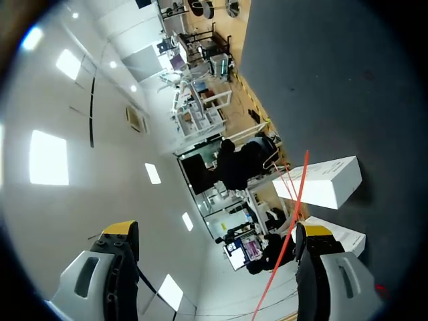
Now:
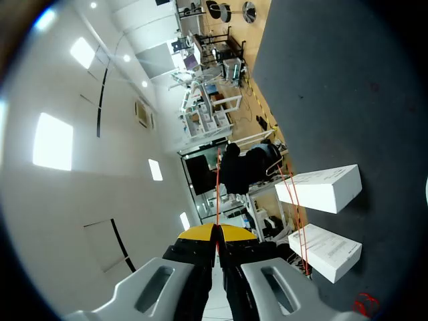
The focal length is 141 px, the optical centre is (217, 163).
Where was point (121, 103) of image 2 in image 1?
[112, 111]
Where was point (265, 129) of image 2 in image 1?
[258, 122]
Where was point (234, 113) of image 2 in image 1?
[225, 108]
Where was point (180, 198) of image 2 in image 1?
[181, 199]
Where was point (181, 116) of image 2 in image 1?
[173, 117]
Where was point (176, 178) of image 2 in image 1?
[174, 179]
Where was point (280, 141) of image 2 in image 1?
[274, 133]
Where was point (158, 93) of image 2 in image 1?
[148, 96]
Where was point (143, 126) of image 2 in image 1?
[136, 130]
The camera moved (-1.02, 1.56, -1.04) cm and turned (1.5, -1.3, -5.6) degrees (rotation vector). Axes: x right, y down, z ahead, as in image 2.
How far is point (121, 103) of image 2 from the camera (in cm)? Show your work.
Same point in image 1: (112, 111)
Lens distortion: too large to triangulate
Depth by eye ≈ 247.6 cm
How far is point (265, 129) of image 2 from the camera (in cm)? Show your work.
Same point in image 1: (258, 122)
Lens distortion: small
Without the rotation = (258, 122) rotated by (-1.5, 1.3, 5.6) degrees = (265, 130)
Parallax in y = 130 - 129 = 1 px, too small to triangulate
Depth by eye ≈ 227.2 cm
